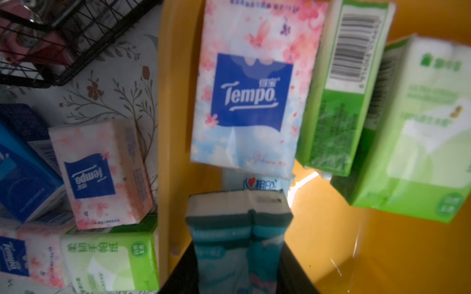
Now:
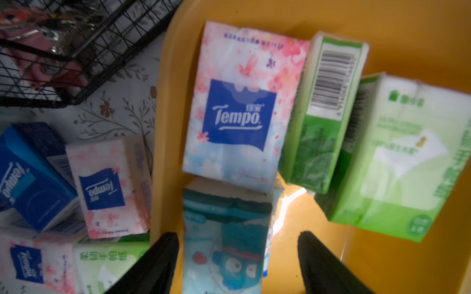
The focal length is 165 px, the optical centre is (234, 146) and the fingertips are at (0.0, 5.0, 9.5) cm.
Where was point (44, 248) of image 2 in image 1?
[29, 240]
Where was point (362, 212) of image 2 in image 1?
[388, 193]
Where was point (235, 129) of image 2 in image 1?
[248, 109]
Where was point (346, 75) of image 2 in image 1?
[369, 41]
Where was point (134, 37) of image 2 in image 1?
[124, 9]
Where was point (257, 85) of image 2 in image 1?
[270, 56]
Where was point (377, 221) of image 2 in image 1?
[403, 203]
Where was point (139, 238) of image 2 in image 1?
[131, 229]
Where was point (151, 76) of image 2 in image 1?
[144, 54]
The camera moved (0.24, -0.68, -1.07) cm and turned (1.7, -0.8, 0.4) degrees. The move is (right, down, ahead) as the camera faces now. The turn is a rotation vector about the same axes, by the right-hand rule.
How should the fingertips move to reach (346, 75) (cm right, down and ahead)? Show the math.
Match in image 1: (369, 41)
Lens distortion: small
With the camera's turn undone = (369, 41) rotated by (-1.7, 0.8, -0.4) degrees = (370, 46)
Parallax in y = 46 - 75 = -29 px
Pixels from centre = 46 - 146 = -100 px
Depth = (focal length · move down - pixels from centre · move ahead) / parallax = (165 · (-0.68) - (-100) · (-1.07)) / (-29) = (-112.2 - 107) / (-29) = -219.2 / (-29) = 7.6 cm
Right of the camera ≈ 5.1 cm
Down from the camera ≈ -3.1 cm
From the fingertips = (right, down, depth) - fingertips = (5.1, -3.1, 7.6) - (0.0, 5.0, 9.5) = (5.1, -8.1, -1.9) cm
Between the fingers? no
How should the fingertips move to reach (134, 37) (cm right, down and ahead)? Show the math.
Match in image 1: (124, 9)
Lens distortion: small
With the camera's turn undone = (124, 9) rotated by (-1.7, 0.8, -0.4) degrees = (129, 19)
Parallax in y = 19 - 37 = -18 px
Pixels from centre = 19 - 146 = -127 px
Depth = (focal length · move down - pixels from centre · move ahead) / parallax = (165 · (-0.68) - (-127) · (-1.07)) / (-18) = (-112.2 - 135.89) / (-18) = -248.09 / (-18) = 13.8 cm
Right of the camera ≈ -8.4 cm
Down from the camera ≈ -8.6 cm
From the fingertips = (right, down, depth) - fingertips = (-8.4, -8.6, 13.8) - (0.0, 5.0, 9.5) = (-8.4, -13.6, 4.3) cm
Between the fingers? no
